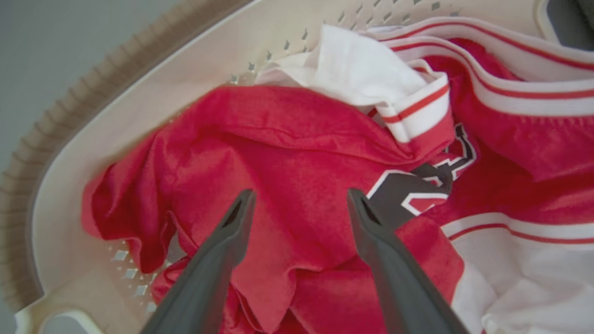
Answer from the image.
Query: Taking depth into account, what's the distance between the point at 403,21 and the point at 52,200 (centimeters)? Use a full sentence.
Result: The direct distance between the point at 403,21 and the point at 52,200 works out to 24.8 centimeters.
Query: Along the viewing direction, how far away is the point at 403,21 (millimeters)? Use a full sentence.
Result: From the viewpoint of this photo, the point at 403,21 is 167 millimeters away.
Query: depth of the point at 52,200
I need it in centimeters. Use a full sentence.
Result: From where the picture was taken, the point at 52,200 is about 10.8 centimeters away.
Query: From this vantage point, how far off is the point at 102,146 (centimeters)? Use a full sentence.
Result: From the lens, the point at 102,146 is about 11.9 centimeters away.
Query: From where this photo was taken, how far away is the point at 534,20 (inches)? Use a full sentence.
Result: The depth of the point at 534,20 is 4.5 inches.
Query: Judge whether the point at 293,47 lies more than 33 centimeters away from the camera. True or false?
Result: false
